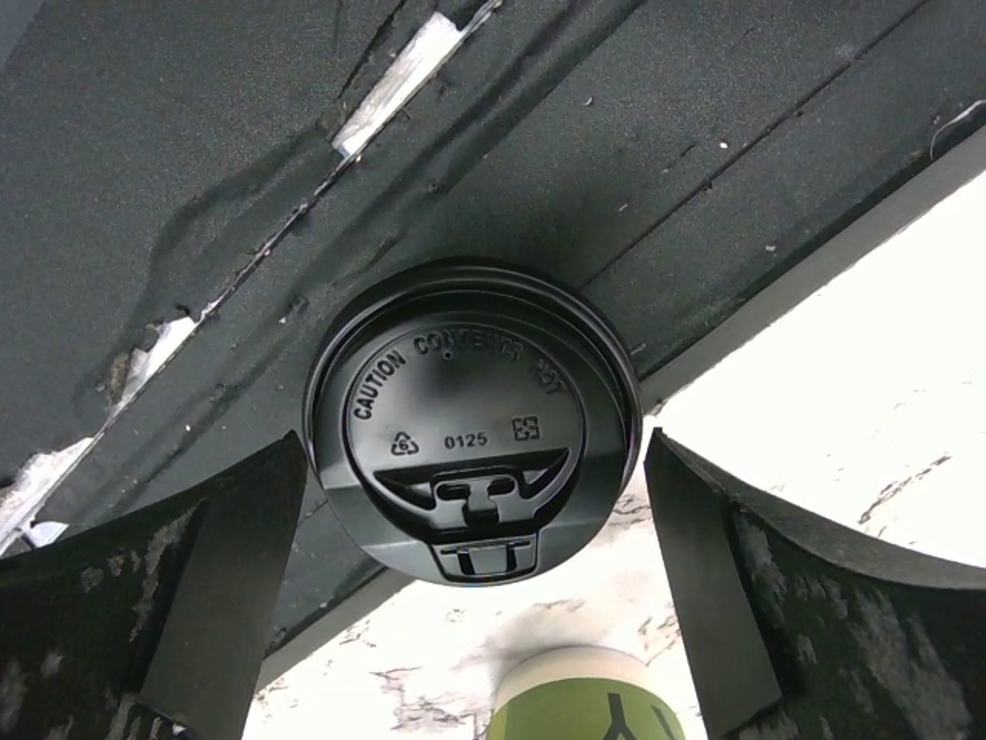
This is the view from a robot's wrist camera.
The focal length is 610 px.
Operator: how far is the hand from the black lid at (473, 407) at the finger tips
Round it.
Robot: 1 cm
